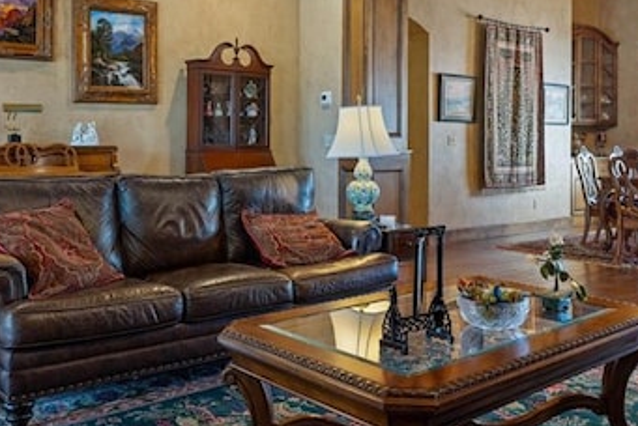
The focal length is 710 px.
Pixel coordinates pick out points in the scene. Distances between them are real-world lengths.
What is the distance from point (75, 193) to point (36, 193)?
0.20 meters

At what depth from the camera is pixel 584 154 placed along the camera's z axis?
7.59m

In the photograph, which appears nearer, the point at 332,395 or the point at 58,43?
the point at 332,395

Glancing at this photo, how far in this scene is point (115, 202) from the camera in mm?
3843

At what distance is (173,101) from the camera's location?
6.32 m

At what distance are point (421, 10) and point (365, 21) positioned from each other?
4.03 feet

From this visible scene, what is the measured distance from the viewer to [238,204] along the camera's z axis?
4.21m

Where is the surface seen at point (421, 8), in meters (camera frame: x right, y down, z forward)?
(1.10, -2.18, 7.37)

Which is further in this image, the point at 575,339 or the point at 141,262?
the point at 141,262

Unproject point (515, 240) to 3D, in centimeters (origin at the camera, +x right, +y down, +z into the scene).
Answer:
(221, 29, 800)

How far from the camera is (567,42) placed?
349 inches

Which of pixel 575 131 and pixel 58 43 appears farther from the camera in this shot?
pixel 575 131

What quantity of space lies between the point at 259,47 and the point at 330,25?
730 mm

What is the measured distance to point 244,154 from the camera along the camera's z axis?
6494mm

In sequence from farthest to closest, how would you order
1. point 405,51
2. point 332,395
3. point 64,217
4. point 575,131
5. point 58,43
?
point 575,131, point 405,51, point 58,43, point 64,217, point 332,395

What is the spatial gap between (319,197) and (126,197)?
3364mm

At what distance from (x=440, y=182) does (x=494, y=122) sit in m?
1.02

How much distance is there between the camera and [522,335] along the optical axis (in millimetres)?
2353

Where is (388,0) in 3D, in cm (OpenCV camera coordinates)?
(65, -200, 653)

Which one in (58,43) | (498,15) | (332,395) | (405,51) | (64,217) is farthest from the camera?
(498,15)

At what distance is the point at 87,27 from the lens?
5767 mm

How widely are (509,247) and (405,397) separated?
5787mm

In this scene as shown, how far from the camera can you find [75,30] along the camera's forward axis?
5738 mm
